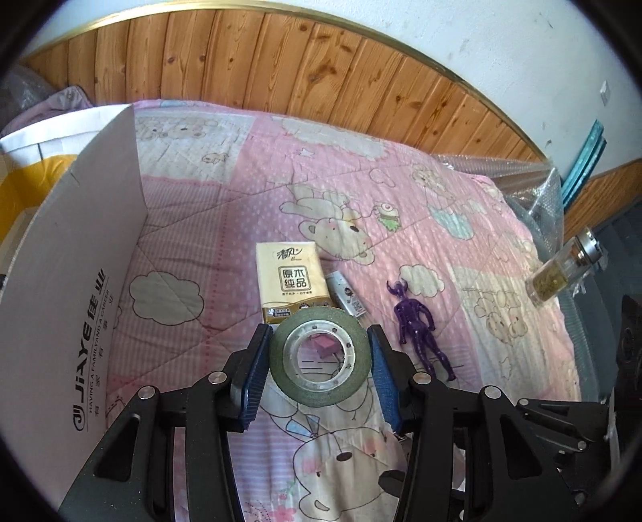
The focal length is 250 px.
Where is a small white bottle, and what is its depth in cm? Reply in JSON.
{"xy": [347, 299], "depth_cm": 21.3}
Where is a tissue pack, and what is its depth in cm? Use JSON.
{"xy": [290, 277], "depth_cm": 18.9}
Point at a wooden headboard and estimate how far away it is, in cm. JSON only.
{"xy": [321, 76], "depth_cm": 37.6}
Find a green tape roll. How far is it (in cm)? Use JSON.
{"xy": [318, 357], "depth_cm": 18.4}
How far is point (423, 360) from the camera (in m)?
0.20
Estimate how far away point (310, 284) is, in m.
0.19
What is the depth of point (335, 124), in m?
0.47
